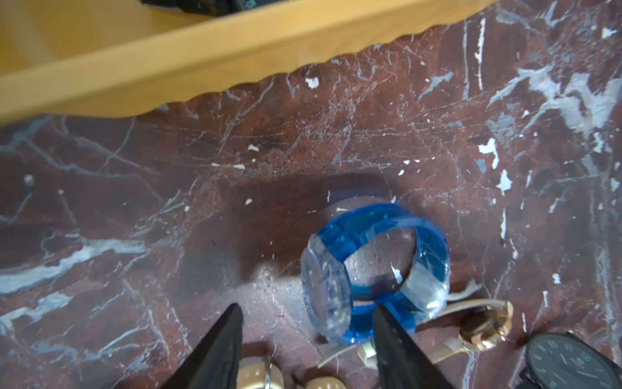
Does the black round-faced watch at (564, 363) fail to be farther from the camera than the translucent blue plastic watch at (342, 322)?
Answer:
no
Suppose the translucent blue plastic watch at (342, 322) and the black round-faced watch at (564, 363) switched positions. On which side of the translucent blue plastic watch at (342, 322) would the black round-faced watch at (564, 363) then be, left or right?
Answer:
left
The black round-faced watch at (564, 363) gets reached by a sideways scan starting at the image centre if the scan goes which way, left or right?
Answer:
right
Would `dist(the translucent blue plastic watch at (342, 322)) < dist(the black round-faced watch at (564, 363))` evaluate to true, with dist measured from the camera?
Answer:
yes
